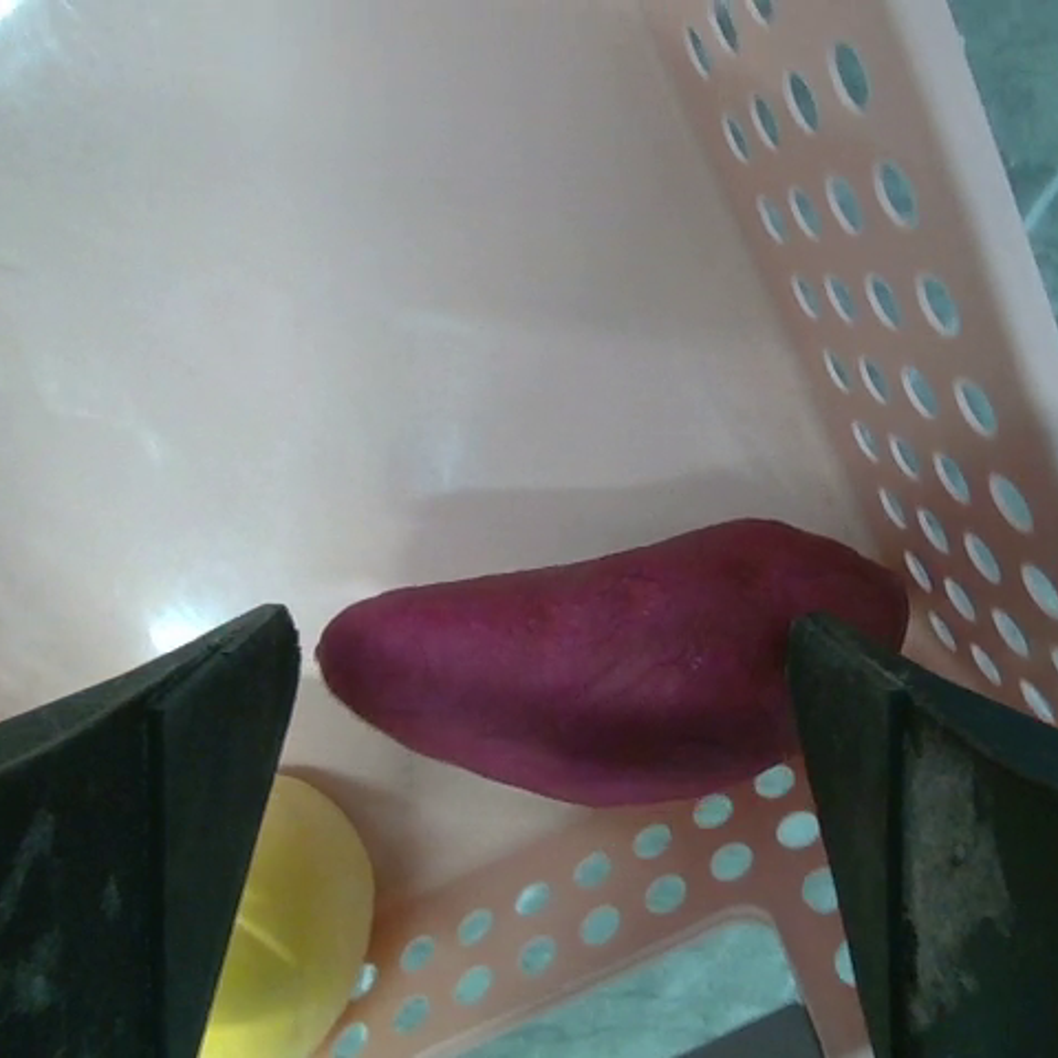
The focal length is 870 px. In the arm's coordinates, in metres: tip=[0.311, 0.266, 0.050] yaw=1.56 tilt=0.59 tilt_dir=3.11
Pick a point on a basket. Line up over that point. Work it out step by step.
Basket: at (309, 307)
Where the gripper would land: (556, 620)
Gap right in the image ~ -0.049 m
Gap up in the image ~ 0.050 m
Image right, in the arm's axes = (cos(yaw), sin(yaw)) = (cos(1.56), sin(1.56)) = (0.011, 1.000)
Image up, in the arm's axes = (-sin(yaw), cos(yaw)) = (-1.000, 0.011)
Move = gap right * image right + gap up * image up = -0.049 * (0.011, 1.000) + 0.050 * (-1.000, 0.011) = (-0.051, -0.048) m
Goal = tip + move = (0.311, 0.266) + (-0.051, -0.048) = (0.260, 0.218) m
Distance to move = sqrt((-0.051)**2 + (-0.048)**2) = 0.070 m
Lined up before moving (within 0.02 m)? 0.070 >= 0.02, so no
